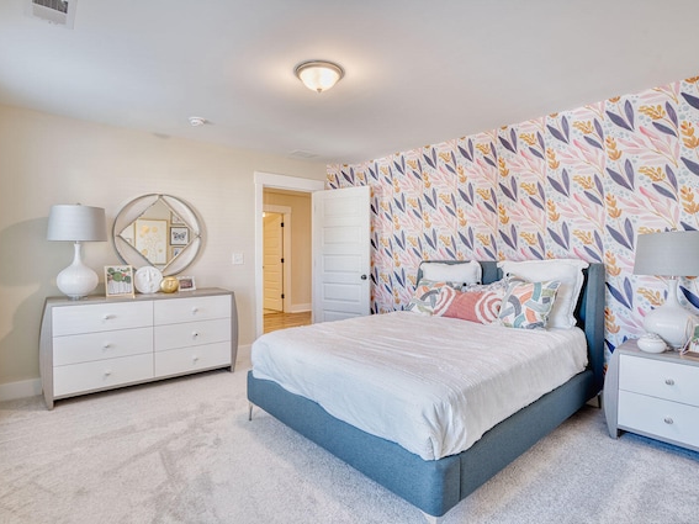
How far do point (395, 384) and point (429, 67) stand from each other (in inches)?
75.5

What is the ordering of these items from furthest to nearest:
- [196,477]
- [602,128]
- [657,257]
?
1. [602,128]
2. [657,257]
3. [196,477]

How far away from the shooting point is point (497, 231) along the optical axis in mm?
3711

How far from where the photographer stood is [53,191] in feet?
10.7

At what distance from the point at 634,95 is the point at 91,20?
11.6 ft

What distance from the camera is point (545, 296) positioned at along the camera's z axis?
280 cm

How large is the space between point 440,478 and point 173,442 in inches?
67.2

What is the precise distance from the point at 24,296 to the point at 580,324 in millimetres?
4513

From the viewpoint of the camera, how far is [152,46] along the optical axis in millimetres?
2142

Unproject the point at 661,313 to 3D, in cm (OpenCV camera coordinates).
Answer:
(204, 34, 253)

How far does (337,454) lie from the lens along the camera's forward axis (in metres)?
1.99

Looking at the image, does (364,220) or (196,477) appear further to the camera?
(364,220)

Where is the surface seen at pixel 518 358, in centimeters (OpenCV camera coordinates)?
(96, 54, 218)

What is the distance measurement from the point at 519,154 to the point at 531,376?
217 centimetres

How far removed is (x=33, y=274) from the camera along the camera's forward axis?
125 inches

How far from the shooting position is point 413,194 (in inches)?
173

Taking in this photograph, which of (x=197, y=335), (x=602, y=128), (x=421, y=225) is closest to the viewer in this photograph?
(x=602, y=128)

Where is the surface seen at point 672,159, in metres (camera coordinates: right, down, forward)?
(2.28, -0.72, 2.73)

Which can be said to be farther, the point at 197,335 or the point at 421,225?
the point at 421,225

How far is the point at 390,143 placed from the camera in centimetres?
412

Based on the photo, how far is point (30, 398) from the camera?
3.09m

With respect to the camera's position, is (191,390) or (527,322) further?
(191,390)

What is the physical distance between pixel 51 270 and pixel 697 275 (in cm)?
476
